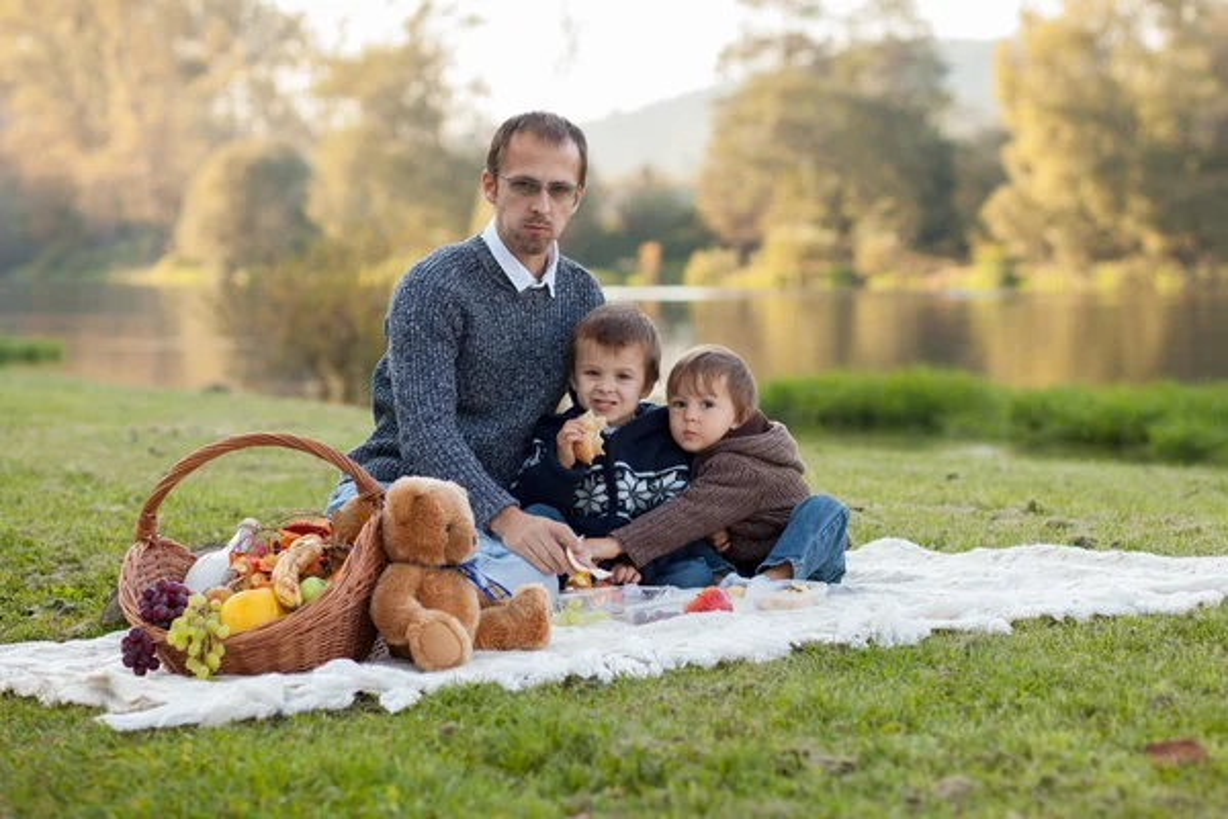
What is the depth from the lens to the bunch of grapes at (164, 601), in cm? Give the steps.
Opposite edges: (171, 579), (155, 626)
True size across the line of sight ≈ 12.6 cm
Size in pixels = √((171 - 155)² + (626 - 579)²) = 50 px
Focal length ≈ 1310 px
Distance from the camera = focal length · true size / size in pixels = 1310 · 12.6 / 50 = 330.1 cm
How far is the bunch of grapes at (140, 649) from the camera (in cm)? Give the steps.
Opposite edges: (140, 627), (140, 676)
True size across the line of sight ≈ 12.7 cm
Size in pixels = 676 - 627 = 49 px
Distance from the camera = focal length · true size / size in pixels = 1310 · 12.7 / 49 = 339.5 cm
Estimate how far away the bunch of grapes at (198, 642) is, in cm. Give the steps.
Opposite edges: (199, 594), (199, 679)
True size across the line of sight ≈ 21.4 cm
Size in pixels = 679 - 594 = 85 px
Distance from the camera = focal length · true size / size in pixels = 1310 · 21.4 / 85 = 329.8 cm
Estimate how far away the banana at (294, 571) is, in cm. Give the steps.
Opposite edges: (314, 534), (284, 608)
True size across the line of sight ≈ 21.4 cm
Size in pixels = √((314 - 284)² + (608 - 534)²) = 80 px
Distance from the camera = focal length · true size / size in pixels = 1310 · 21.4 / 80 = 350.4 cm
